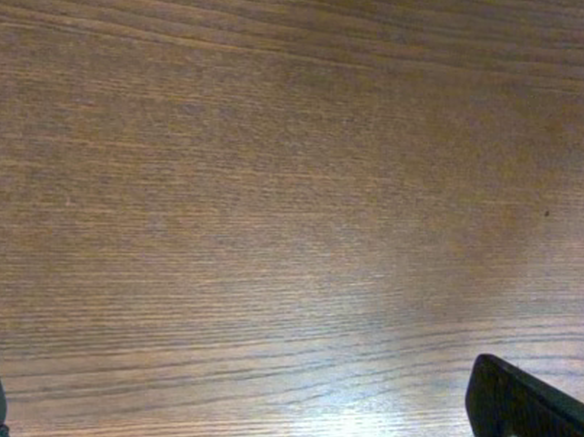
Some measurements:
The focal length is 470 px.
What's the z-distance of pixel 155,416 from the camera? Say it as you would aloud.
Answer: two hundred twenty millimetres
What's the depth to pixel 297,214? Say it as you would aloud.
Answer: two hundred thirty-two millimetres
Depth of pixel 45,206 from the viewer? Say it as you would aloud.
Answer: one hundred ninety-three millimetres
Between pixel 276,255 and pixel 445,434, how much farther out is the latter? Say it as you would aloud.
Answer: forty-seven millimetres
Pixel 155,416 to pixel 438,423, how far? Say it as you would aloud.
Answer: one hundred fifty-nine millimetres
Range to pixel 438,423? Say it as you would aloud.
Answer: two hundred seventy-five millimetres
